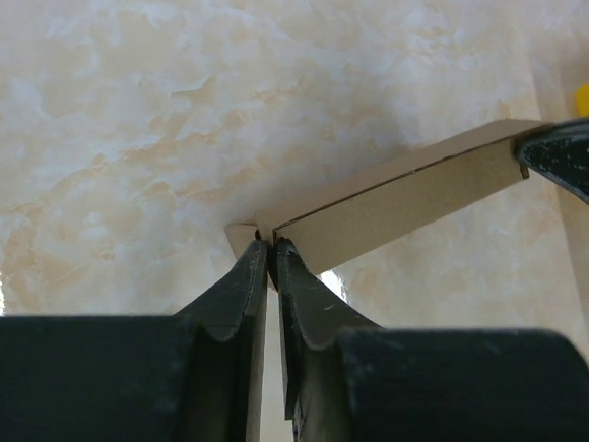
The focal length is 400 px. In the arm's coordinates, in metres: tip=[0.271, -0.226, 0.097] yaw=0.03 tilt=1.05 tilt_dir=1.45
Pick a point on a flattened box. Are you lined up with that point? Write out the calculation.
Flattened box: pixel (396, 209)
Where the gripper would land if lowered straight down: (237, 254)
Offset right in the picture ≈ 0.052 m
Offset up in the picture ≈ 0.016 m
Picture right, in the arm's axes = (cos(yaw), sin(yaw)) = (cos(0.03), sin(0.03)) = (1.000, 0.030)
Picture up, in the arm's axes = (-sin(yaw), cos(yaw)) = (-0.030, 1.000)
Move = offset right · picture right + offset up · picture up = 0.052 · (1.000, 0.030) + 0.016 · (-0.030, 1.000) = (0.052, 0.018) m
Target = tip + move = (0.271, -0.226) + (0.052, 0.018) = (0.323, -0.208) m
Length of the move = √(0.052² + 0.018²) = 0.055 m
Lined up (within 0.02 m)? 0.055 ≥ 0.02, so no
